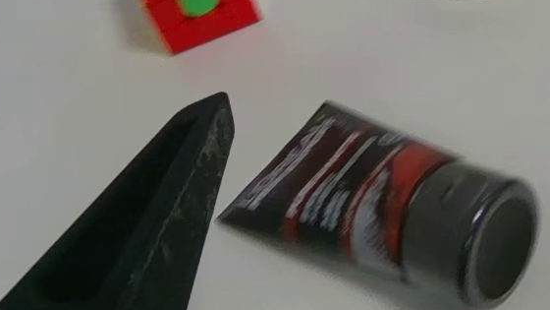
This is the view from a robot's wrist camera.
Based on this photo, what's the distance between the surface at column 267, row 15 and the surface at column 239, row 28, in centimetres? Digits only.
1.8
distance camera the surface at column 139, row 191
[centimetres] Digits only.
9.9
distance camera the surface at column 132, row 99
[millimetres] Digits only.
361
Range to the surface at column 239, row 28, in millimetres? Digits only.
369
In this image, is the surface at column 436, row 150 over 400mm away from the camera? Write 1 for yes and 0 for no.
0
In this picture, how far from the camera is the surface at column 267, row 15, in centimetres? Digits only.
37.1
